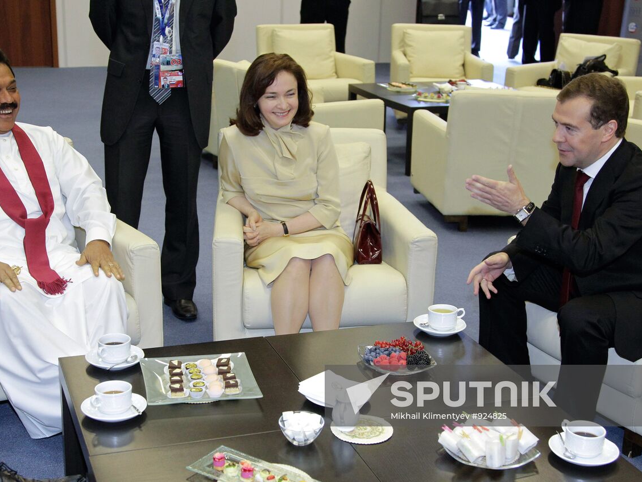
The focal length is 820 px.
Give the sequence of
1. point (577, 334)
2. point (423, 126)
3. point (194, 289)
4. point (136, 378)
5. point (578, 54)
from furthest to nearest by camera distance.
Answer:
1. point (578, 54)
2. point (423, 126)
3. point (194, 289)
4. point (577, 334)
5. point (136, 378)

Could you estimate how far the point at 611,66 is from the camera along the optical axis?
7.67 m

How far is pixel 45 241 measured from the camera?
9.94ft

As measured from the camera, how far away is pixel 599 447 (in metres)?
1.91

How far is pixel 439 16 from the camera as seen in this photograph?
10362 mm

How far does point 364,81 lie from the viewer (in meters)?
7.71

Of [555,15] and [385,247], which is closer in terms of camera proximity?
[385,247]

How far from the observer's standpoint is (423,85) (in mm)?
7253

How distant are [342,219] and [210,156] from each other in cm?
338

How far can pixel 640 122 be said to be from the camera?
5.17m

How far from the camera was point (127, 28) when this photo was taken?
3.61 meters

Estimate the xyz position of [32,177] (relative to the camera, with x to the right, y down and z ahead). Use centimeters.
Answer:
(-110, -24, 309)

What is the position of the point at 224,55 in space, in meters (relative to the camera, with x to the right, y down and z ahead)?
(-1.36, -2.61, 11.54)

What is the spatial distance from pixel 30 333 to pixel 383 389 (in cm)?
122

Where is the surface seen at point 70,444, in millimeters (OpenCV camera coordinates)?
(-764, 618, 2478)

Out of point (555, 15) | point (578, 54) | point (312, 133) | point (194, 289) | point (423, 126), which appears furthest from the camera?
point (555, 15)

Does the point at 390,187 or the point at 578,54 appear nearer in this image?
the point at 390,187

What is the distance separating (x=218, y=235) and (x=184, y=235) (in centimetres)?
77

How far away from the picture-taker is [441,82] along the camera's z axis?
7545mm

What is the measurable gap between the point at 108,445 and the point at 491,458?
0.89 metres

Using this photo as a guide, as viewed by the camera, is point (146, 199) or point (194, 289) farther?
point (146, 199)

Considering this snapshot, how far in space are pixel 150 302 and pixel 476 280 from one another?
1.22 meters

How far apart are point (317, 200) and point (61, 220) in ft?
3.45
